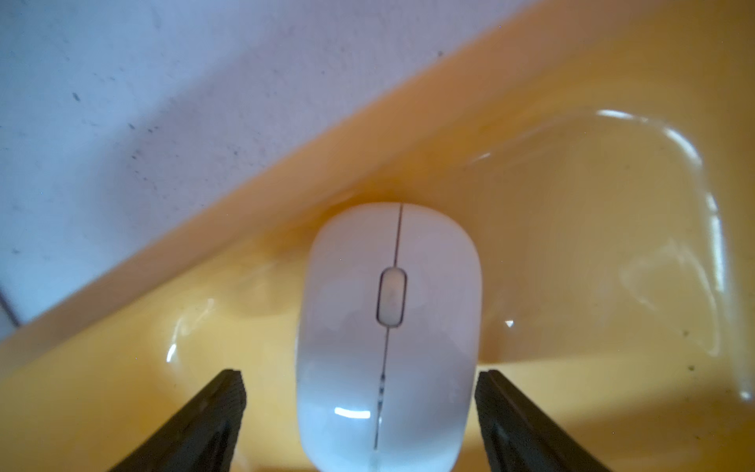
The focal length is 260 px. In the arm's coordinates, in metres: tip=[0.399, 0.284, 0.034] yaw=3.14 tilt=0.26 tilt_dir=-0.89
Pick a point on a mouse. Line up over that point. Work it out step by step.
Mouse: at (387, 327)
Going straight down, the gripper lands at: (366, 386)
Error right in the picture: about 0.007 m
Error up in the picture: about 0.027 m
Picture right, in the arm's axes = (cos(yaw), sin(yaw)) = (cos(3.14), sin(3.14)) = (-1.000, 0.002)
Picture up, in the arm's axes = (-sin(yaw), cos(yaw)) = (-0.002, -1.000)
Move = error right * picture right + error up * picture up = 0.007 * (-1.000, 0.002) + 0.027 * (-0.002, -1.000) = (-0.007, -0.027) m
Target = tip + move = (0.399, 0.284) + (-0.007, -0.027) = (0.392, 0.257) m
Length of the move = sqrt((-0.007)^2 + (-0.027)^2) = 0.028 m
Lined up to begin with (within 0.02 m)? 0.028 >= 0.02, so no
